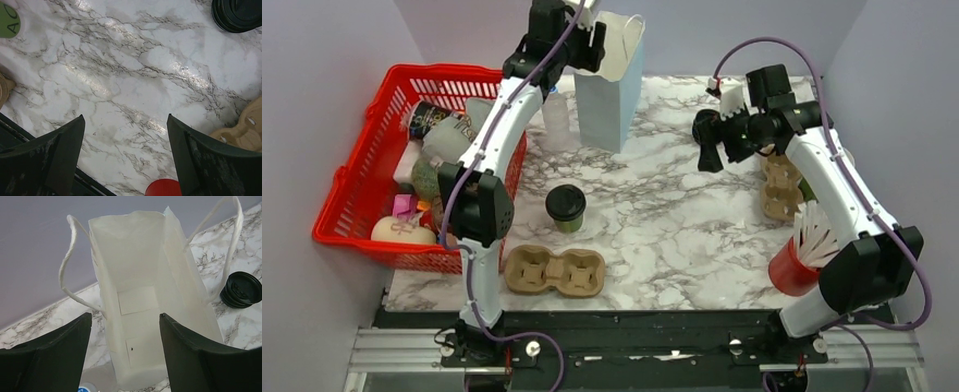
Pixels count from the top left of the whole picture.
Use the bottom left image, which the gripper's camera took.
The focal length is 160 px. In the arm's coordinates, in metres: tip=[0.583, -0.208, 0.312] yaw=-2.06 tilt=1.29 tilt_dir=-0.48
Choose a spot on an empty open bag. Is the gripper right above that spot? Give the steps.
Empty open bag: at (139, 318)
Going straight down, the gripper lands at: (133, 348)
Gap right in the image ≈ 0.017 m
Gap up in the image ≈ 0.078 m
Image right, in the arm's axes = (cos(yaw), sin(yaw)) = (cos(-2.06), sin(-2.06)) = (-0.470, -0.883)
Image up, in the arm's axes = (-sin(yaw), cos(yaw)) = (0.883, -0.470)
Move = gap right × image right + gap up × image up = 0.017 × (-0.470, -0.883) + 0.078 × (0.883, -0.470) = (0.061, -0.052) m
Target = tip + move = (0.583, -0.208) + (0.061, -0.052) = (0.644, -0.260) m
Length of the move = √(0.061² + (-0.052)²) = 0.080 m
Lined up (within 0.02 m)? 0.080 ≥ 0.02, so no
